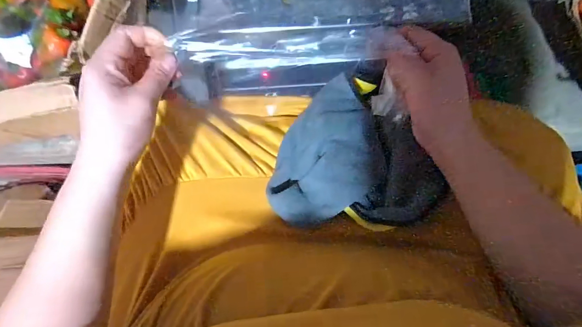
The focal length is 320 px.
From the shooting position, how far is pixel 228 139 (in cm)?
41.8

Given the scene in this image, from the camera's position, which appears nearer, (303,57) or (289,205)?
(289,205)

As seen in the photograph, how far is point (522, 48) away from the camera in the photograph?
511mm

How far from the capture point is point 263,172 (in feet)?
1.328

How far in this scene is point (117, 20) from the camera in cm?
38.1

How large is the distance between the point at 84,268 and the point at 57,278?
19 millimetres

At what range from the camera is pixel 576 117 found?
499mm

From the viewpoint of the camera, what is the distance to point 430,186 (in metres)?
0.311

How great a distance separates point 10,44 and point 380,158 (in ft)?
1.516

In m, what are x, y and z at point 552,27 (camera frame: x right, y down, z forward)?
(0.401, -0.209, 0.493)

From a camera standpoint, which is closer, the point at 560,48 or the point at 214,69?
the point at 214,69

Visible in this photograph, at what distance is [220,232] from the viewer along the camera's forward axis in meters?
0.399

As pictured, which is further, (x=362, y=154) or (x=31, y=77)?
(x=31, y=77)

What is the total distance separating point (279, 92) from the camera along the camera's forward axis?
450mm

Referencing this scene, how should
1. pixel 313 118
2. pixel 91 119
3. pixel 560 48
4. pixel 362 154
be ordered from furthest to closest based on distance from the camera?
1. pixel 560 48
2. pixel 313 118
3. pixel 362 154
4. pixel 91 119

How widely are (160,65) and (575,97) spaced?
0.584 m

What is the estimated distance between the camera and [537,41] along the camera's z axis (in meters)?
0.500

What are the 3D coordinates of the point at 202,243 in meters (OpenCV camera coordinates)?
(-0.108, 0.099, 0.394)

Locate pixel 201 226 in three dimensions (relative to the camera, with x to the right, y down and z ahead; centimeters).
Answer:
(-11.1, 7.8, 39.7)

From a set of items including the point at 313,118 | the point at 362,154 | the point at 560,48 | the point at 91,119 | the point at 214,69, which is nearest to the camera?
the point at 91,119

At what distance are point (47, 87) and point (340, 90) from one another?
0.355m

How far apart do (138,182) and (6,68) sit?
0.705ft

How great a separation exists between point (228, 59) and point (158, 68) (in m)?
0.163
